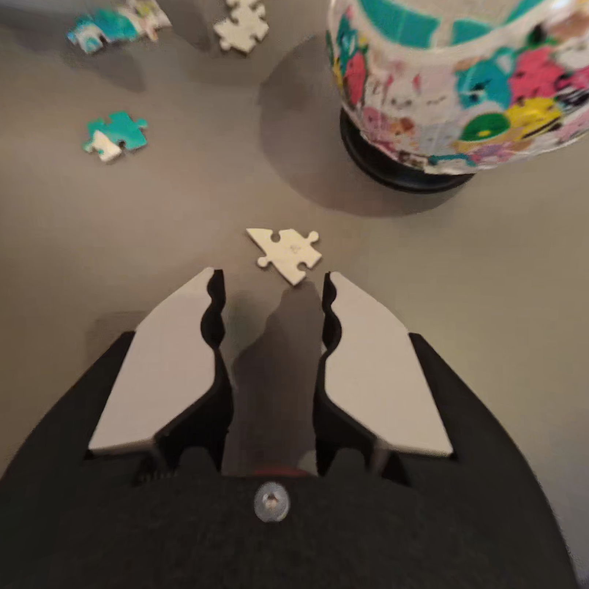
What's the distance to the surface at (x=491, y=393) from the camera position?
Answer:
6.2 in.
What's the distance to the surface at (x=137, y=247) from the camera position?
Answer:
6.3 in.
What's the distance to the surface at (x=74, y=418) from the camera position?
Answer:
2.4 in.
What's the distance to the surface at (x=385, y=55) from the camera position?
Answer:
3.9 in.
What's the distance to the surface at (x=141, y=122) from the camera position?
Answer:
6.9 in.
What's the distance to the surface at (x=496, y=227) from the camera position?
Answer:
6.9 in.
